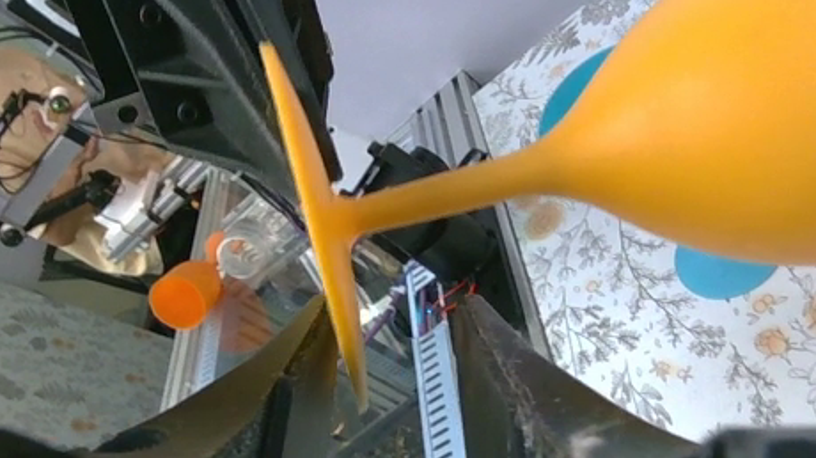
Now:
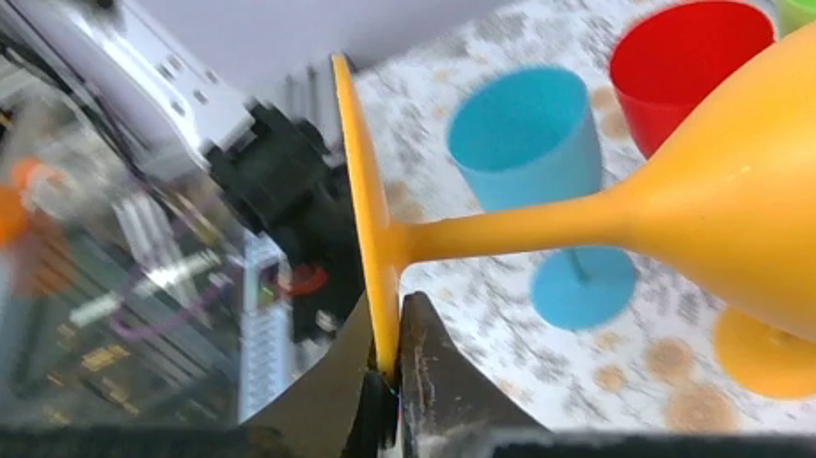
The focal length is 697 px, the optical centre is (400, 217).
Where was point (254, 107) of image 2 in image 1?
[374, 148]
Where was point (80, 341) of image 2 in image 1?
hidden
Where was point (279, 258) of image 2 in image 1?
[435, 280]
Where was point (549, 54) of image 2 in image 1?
hidden
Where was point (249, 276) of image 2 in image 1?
[412, 301]
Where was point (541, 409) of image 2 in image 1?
[703, 385]
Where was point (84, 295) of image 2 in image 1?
hidden
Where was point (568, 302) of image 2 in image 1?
[716, 271]
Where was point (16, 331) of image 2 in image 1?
hidden
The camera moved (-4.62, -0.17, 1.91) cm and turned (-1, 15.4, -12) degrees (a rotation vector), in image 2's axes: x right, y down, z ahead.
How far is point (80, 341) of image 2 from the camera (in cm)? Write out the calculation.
In image 1: hidden, so can't triangulate
Estimated depth ~ 70.3 cm
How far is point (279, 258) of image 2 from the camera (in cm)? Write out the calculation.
In image 1: (435, 280)
Lens distortion: small
Without the rotation = (435, 280) rotated by (1, -15.4, 12) degrees = (234, 255)
Shift in x = 234 - 279 = -45 px
Pixels from centre = 234 - 400 = -166 px
Depth = (focal length * move right - pixels from centre * move ahead) / shift = (697 * (-4.62) - (-166) * 1.91) / (-45) = (-3220.14 - (-317.06)) / (-45) = -2903.08 / (-45) = 64.5 cm
